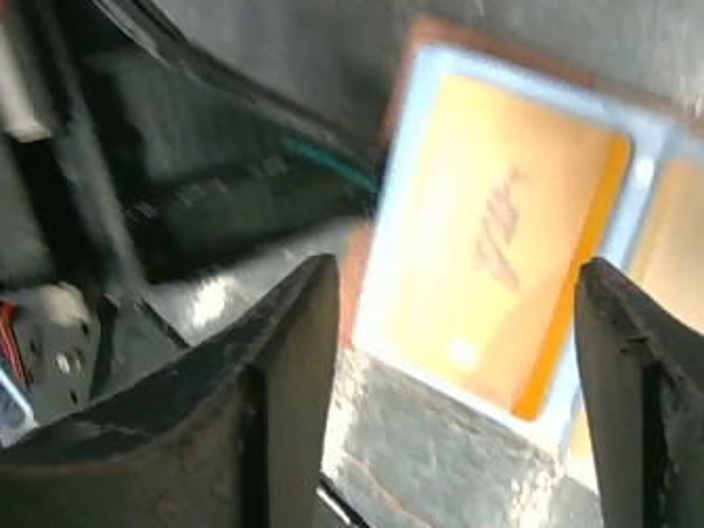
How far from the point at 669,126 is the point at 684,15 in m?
0.027

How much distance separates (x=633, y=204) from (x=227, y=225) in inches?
4.31

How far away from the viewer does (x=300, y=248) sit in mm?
295

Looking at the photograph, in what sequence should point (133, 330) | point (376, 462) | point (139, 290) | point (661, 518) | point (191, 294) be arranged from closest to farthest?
point (661, 518) → point (139, 290) → point (376, 462) → point (191, 294) → point (133, 330)

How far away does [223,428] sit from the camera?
8.3cm

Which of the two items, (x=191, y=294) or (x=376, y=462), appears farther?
(x=191, y=294)

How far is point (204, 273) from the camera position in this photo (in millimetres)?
232

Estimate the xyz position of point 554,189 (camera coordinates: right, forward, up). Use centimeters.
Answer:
(5.1, 20.3, 1.9)

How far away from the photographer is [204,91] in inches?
8.60

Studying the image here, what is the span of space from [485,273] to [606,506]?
10.7 centimetres

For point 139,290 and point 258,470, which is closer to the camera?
point 258,470

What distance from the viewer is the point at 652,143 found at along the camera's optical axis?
7.40 inches

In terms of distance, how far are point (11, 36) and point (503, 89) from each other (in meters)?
0.116

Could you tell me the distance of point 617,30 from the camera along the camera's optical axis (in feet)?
0.635

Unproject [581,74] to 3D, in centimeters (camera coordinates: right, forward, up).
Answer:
(5.9, 20.3, 4.9)

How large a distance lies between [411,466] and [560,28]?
0.152m

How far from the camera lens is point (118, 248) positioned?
219 mm

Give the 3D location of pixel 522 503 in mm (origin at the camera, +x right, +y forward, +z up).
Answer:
(52, 250, -72)

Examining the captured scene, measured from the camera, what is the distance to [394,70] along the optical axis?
248 millimetres

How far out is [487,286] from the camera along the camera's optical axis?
0.725 feet

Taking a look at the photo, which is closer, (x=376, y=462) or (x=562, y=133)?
(x=562, y=133)

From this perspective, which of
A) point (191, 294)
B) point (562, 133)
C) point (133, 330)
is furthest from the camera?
point (133, 330)

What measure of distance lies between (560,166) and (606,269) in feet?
0.237
